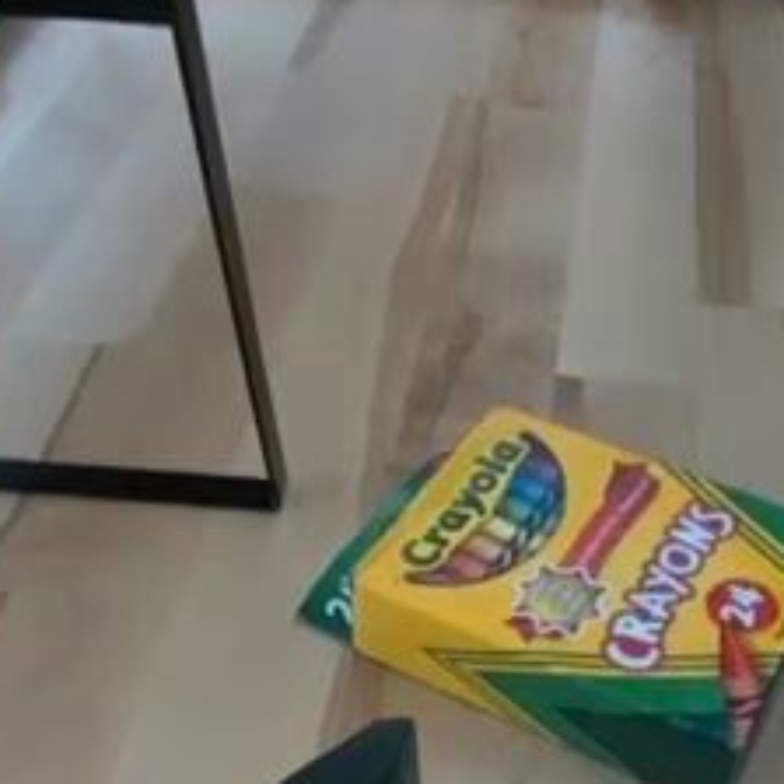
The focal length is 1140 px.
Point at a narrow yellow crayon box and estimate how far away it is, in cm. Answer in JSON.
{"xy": [586, 589], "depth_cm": 26.0}
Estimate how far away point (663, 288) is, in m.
0.384
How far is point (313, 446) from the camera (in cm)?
33.0
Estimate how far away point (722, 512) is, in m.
0.279
